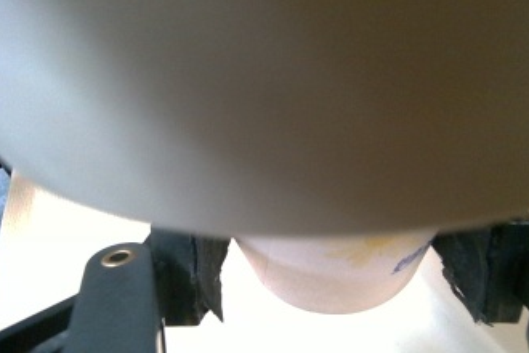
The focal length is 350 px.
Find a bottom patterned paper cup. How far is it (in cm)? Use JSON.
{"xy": [334, 276], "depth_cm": 7.1}
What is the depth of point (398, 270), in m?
0.075
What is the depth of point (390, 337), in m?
0.165
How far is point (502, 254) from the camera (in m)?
0.068
